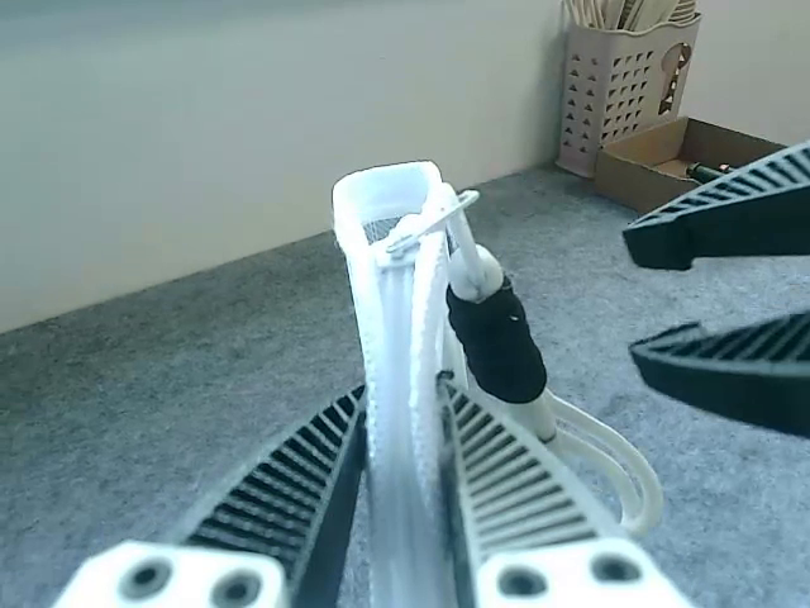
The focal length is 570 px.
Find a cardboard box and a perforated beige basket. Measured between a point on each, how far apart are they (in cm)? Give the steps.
Cardboard box: at (639, 167), depth: about 64.4 cm
Perforated beige basket: at (625, 76), depth: about 67.9 cm
Offset in the image plane: about 11.6 cm
Depth offset = 67.9 - 64.4 = 3.5 cm
Distance = sqrt(offset in the image plane^2 + depth offset^2) = sqrt(11.6^2 + 3.5^2) = 12.1 cm
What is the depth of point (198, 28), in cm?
48.1
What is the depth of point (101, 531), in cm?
34.0
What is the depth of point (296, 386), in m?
0.437
